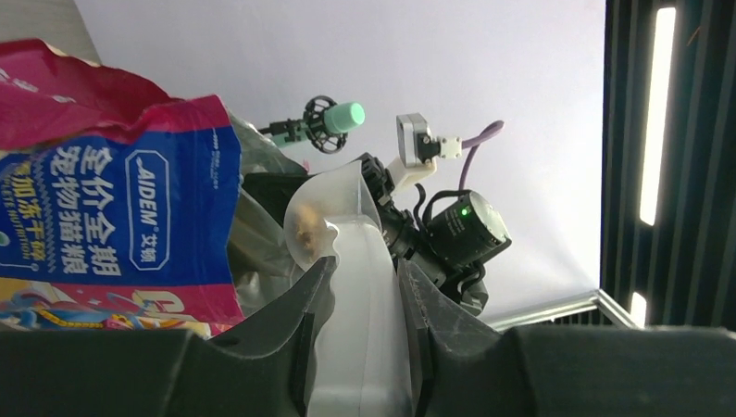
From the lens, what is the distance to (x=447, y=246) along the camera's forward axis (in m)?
0.377

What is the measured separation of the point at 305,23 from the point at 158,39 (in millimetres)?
265

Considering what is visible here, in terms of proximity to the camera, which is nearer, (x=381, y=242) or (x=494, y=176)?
(x=381, y=242)

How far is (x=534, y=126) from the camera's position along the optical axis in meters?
0.840

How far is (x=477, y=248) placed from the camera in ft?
1.208

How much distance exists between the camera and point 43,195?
0.841 ft

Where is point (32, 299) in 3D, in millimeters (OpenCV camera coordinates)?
(-230, 63, 273)

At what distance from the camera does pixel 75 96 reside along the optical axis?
322mm

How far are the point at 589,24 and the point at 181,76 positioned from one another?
0.788 meters

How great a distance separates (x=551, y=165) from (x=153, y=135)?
82.8 centimetres

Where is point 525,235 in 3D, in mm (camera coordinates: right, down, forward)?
(368, 64, 926)

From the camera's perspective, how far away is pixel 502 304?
3.289 feet

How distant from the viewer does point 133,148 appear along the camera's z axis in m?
0.245

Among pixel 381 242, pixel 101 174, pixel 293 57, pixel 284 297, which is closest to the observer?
pixel 284 297

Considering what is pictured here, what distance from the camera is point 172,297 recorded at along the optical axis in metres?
0.252

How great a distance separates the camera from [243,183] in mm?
353

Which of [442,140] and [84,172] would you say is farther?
[442,140]

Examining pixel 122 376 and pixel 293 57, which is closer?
pixel 122 376

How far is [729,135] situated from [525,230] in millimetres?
1519

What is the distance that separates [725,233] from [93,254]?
8.014 ft

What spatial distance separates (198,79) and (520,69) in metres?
0.625

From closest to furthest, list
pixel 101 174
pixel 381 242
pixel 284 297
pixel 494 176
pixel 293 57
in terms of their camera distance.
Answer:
pixel 284 297 → pixel 381 242 → pixel 101 174 → pixel 293 57 → pixel 494 176

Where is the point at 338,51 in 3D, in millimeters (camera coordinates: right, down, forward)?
(-55, -296, 755)
